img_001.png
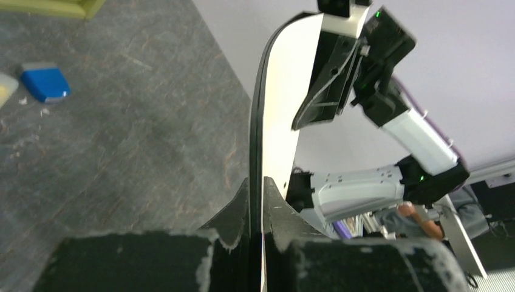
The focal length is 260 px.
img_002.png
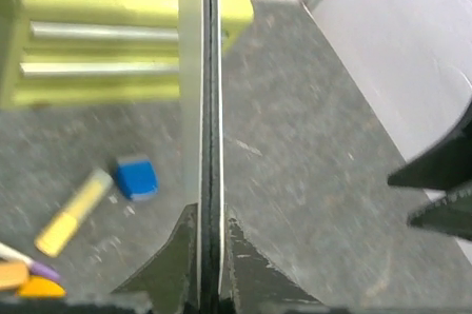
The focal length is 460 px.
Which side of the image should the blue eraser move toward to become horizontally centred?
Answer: right
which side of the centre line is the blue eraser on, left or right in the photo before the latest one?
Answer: left
